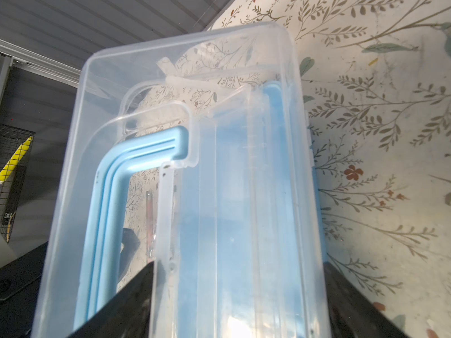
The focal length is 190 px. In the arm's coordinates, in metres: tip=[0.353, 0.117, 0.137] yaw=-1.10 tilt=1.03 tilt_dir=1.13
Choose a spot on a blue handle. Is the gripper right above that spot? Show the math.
Blue handle: pixel (111, 187)
Going straight down, the gripper lands at: (333, 247)
Error right in the image ≈ -0.040 m
Error up in the image ≈ 0.040 m
Image right, in the arm's axes = (cos(yaw), sin(yaw)) = (cos(-1.10), sin(-1.10)) = (0.454, -0.891)
Image up, in the arm's axes = (-sin(yaw), cos(yaw)) = (0.891, 0.454)
Move = error right × image right + error up × image up = -0.040 × (0.454, -0.891) + 0.040 × (0.891, 0.454) = (0.017, 0.054) m
New position = tip + move = (0.353, 0.117) + (0.017, 0.054) = (0.370, 0.171) m
Distance to move = √(0.017² + 0.054²) = 0.057 m
Lined up (within 0.02 m)? 0.057 ≥ 0.02, so no
